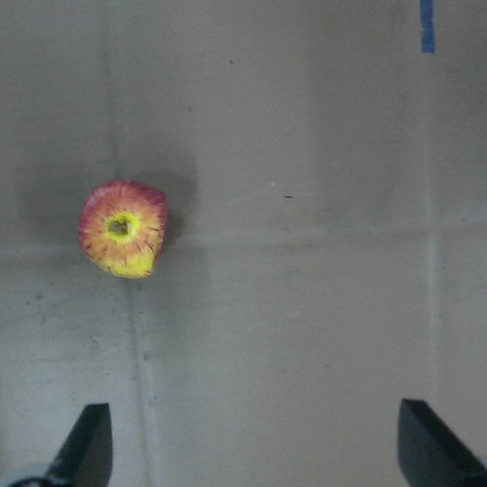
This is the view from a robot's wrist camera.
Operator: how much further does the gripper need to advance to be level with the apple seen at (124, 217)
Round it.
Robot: About 17 cm.
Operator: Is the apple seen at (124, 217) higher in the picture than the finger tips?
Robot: Yes.
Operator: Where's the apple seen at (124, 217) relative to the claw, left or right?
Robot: Left.
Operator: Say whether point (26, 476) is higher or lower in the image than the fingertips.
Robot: Lower.
